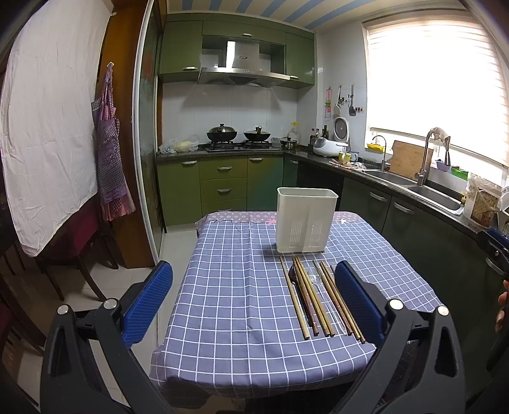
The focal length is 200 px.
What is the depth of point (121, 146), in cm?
101.5
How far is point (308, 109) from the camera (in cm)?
216.3
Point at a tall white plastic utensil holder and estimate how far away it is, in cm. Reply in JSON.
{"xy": [304, 210], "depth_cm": 45.0}
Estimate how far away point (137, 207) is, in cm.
121.1
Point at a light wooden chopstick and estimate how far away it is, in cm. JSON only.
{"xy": [289, 282], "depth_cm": 39.7}
